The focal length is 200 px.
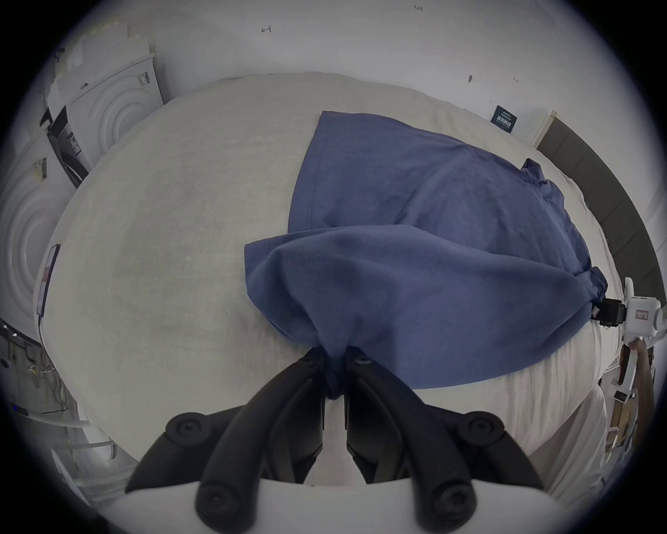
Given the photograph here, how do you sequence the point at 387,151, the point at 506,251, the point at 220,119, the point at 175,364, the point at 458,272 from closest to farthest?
1. the point at 175,364
2. the point at 458,272
3. the point at 506,251
4. the point at 387,151
5. the point at 220,119

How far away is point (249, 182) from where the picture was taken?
181 mm

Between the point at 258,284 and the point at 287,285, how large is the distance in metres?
0.021

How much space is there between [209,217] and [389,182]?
185 millimetres

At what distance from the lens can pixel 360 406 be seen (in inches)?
2.76

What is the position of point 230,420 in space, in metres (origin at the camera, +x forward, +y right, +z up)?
(0.051, -0.038, -0.055)

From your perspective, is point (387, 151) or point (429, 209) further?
point (387, 151)

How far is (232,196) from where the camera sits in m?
0.172

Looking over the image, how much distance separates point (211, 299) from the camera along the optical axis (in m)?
0.126

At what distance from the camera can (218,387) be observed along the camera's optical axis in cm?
10.0

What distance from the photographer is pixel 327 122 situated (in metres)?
0.253

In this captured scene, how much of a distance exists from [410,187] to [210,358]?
0.782 ft

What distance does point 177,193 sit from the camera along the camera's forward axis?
0.173m

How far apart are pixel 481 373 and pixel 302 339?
0.481 feet

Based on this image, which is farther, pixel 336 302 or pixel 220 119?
pixel 220 119

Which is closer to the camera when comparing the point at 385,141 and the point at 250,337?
the point at 250,337

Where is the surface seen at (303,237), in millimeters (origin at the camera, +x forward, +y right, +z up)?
(149, -23, 23)

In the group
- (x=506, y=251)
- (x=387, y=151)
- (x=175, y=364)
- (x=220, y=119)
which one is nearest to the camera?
(x=175, y=364)

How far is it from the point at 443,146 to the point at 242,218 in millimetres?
327

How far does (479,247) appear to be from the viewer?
0.167 meters

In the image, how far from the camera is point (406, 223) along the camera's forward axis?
165 mm

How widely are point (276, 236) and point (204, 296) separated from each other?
72 millimetres

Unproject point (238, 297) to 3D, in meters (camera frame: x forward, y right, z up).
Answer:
(0.129, -0.067, -0.021)
